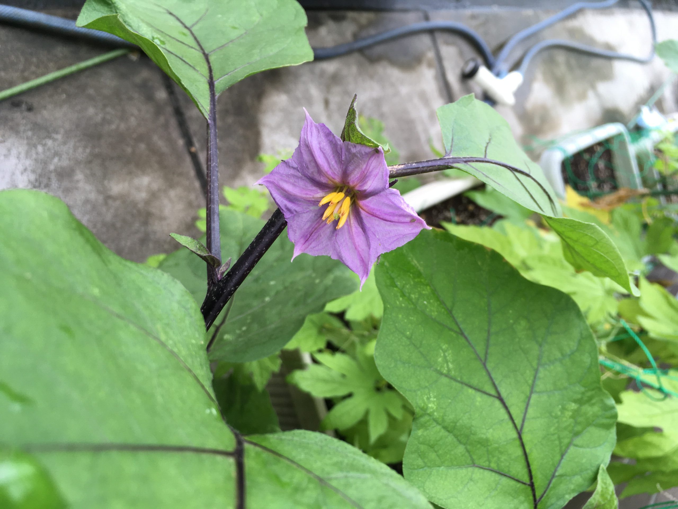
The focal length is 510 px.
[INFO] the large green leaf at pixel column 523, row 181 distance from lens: 259 millimeters
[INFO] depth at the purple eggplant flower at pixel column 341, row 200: 238 millimeters
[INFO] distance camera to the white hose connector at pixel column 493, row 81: 700 millimeters
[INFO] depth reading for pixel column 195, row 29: 277 millimeters
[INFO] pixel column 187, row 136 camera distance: 561 millimeters
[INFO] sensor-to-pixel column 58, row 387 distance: 160 millimeters
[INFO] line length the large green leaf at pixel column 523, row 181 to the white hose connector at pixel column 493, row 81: 497 millimeters
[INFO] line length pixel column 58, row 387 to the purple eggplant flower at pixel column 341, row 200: 135 millimeters
